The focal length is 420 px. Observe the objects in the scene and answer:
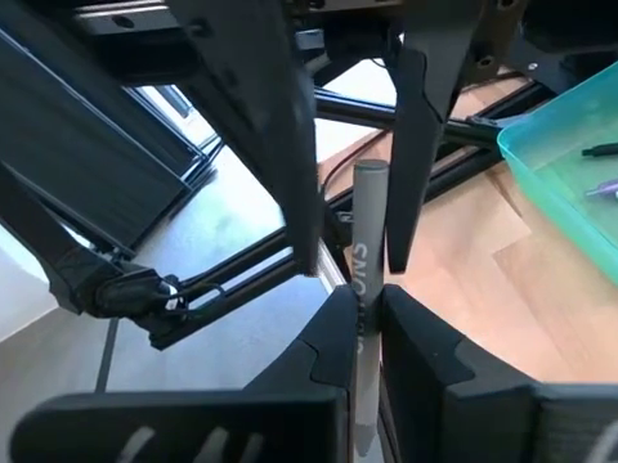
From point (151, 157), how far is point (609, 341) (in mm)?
2644

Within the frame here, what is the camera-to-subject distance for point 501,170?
45.3 centimetres

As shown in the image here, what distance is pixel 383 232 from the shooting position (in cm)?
9.7

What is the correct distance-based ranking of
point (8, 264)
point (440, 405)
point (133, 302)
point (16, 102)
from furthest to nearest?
point (8, 264) > point (16, 102) > point (133, 302) > point (440, 405)

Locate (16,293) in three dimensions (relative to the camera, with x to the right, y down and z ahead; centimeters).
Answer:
(-178.0, 38.1, 262.4)

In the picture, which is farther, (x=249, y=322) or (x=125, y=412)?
(x=249, y=322)

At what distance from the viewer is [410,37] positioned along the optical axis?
9.9 cm

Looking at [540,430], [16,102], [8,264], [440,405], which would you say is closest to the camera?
[540,430]

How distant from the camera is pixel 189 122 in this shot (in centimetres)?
302.4

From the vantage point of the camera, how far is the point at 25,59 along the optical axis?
7.425ft

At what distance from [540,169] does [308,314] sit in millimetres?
1203

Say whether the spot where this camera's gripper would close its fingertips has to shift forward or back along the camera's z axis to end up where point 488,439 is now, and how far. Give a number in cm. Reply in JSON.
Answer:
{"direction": "back", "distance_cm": 6.3}

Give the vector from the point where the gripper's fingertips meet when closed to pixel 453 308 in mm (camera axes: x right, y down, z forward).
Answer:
(120, 53, 277)

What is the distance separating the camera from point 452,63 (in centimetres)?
9.7

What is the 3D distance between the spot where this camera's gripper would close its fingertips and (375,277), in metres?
0.012

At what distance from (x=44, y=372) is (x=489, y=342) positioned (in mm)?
2614

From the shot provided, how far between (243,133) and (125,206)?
7.964 feet

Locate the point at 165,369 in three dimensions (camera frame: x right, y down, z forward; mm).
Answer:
(-605, 587, 1797)

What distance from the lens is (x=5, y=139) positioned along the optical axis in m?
2.235

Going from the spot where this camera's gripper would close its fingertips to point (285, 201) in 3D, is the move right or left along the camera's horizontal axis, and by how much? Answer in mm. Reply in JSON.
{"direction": "left", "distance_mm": 23}

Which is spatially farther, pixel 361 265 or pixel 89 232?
pixel 89 232

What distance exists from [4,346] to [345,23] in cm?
339.1

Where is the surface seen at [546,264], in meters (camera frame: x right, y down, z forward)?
(0.214, 0.030, 0.362)

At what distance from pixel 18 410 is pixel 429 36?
9.130ft

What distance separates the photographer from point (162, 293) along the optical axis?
0.550 metres

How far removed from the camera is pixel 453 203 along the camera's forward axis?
460 mm

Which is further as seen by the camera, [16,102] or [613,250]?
[16,102]
